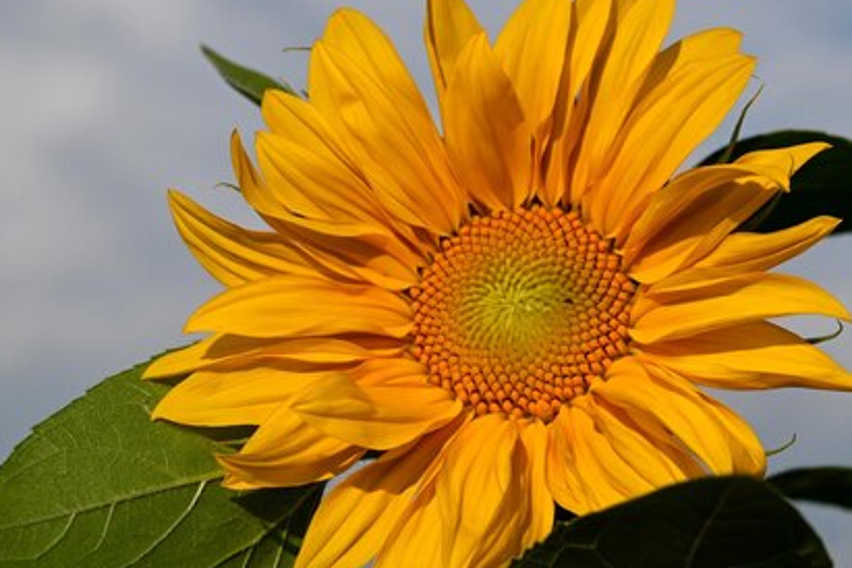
Calculate the distance from the flower disk florets at <521, 311> to the sunflower at <494, 289>. Reply in plain English.
The distance of the flower disk florets at <521, 311> from the sunflower at <494, 289> is about 0.8 centimeters.
Depth of the flower disk florets from the viewer? Reply in plain English.
The flower disk florets appears at a camera distance of 55.4 centimeters.
Between the yellow petal at <274, 353> and pixel <83, 488>, how far is it? Reply in plain English.
The actual distance between pixel <83, 488> and the yellow petal at <274, 353> is close to 6.6 centimeters.
I want to know how far the yellow petal at <274, 353> is from the camera. Reply in plain English.
The z-distance from the camera to the yellow petal at <274, 353> is 53.9 centimeters.
dist pixel <569, 287> to pixel <625, 146>? Reply in plain English.
The distance of pixel <569, 287> from pixel <625, 146> is about 3.7 centimeters.
Quick one: depth of the sunflower? Reply in plain English.
The camera sees the sunflower at a depth of 55.4 centimeters.
